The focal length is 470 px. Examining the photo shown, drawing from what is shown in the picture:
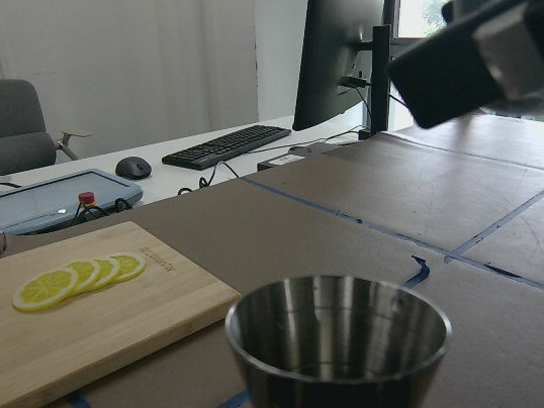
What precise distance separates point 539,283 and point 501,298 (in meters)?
0.057

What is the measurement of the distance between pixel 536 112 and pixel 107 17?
2710 millimetres

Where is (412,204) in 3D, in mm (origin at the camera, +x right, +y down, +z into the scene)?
(203, 1, 677)

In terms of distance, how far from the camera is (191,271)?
48.2 centimetres

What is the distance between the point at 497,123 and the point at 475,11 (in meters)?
1.172

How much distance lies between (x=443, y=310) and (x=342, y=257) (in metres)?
0.136

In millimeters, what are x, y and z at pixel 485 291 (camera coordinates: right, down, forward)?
(213, 87, 461)

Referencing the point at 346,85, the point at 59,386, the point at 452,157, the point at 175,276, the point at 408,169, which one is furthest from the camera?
the point at 346,85

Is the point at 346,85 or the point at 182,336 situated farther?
the point at 346,85

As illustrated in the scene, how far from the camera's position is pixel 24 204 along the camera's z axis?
0.926 metres

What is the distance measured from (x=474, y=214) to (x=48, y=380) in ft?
1.785

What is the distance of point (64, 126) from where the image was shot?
2.480 meters

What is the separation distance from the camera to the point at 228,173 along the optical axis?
1.173 meters

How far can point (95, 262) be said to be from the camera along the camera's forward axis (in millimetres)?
481

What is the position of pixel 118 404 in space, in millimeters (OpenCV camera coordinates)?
(-111, 145, 341)

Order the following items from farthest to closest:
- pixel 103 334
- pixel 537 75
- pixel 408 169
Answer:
pixel 408 169 > pixel 103 334 > pixel 537 75

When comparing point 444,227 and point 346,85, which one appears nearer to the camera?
point 444,227

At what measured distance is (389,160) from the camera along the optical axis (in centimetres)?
88.9

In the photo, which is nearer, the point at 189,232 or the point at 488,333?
the point at 488,333

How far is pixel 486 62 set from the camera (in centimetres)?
10.8

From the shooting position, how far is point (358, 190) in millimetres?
741

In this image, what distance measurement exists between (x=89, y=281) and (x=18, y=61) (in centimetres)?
220.7

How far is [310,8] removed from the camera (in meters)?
0.883
